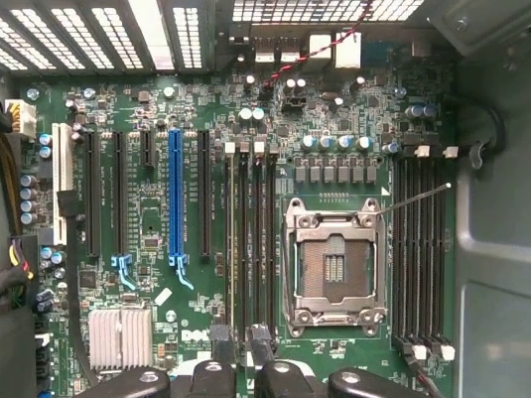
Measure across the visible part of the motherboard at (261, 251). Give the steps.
Real size ≈ 30.2 cm
Edge pixels: (41, 267), (451, 238)
Size in the image = √((451 − 41)² + (267 − 238)²) = 411 px
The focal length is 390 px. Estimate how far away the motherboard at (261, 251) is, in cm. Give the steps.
Distance from the camera = focal length × real size ÷ size in the image = 390 × 30.2 ÷ 411 = 28.7 cm
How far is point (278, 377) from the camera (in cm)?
10.3
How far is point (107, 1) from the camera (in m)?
0.185
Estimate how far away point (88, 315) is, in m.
0.290
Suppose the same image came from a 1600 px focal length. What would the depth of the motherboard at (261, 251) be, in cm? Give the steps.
Distance from the camera = focal length × real size ÷ size in the image = 1600 × 30.2 ÷ 411 = 117.6 cm
